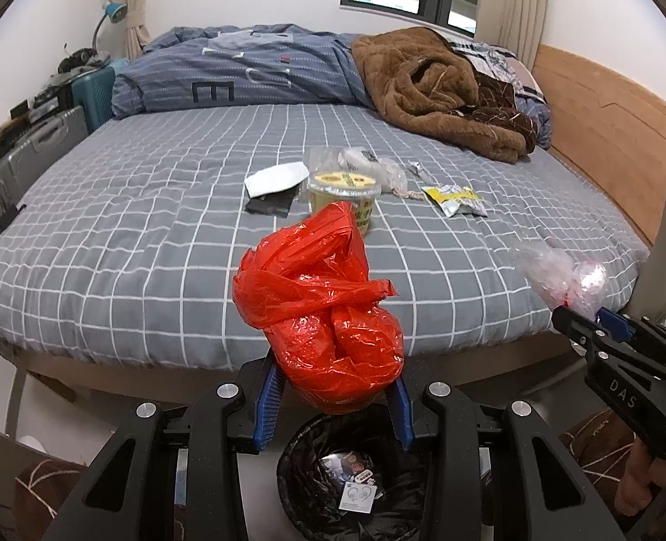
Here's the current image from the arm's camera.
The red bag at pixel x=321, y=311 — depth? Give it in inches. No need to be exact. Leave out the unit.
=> 3
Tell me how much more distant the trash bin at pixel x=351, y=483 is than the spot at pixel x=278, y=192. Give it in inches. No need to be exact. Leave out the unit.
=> 3
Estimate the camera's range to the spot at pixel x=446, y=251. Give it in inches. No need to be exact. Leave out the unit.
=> 13
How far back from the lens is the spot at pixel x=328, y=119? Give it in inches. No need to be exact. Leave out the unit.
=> 29
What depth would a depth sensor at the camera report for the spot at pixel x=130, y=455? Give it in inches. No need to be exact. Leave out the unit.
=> 2
